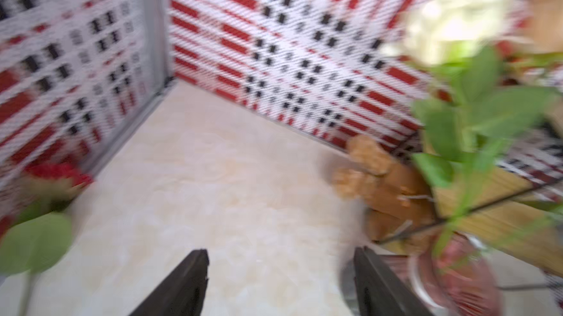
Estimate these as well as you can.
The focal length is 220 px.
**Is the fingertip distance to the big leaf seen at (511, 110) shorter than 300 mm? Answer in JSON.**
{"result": true}

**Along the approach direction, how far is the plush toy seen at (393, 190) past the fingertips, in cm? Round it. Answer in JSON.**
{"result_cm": 30}

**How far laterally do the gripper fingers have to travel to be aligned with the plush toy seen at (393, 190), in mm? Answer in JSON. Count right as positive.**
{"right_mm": 243}

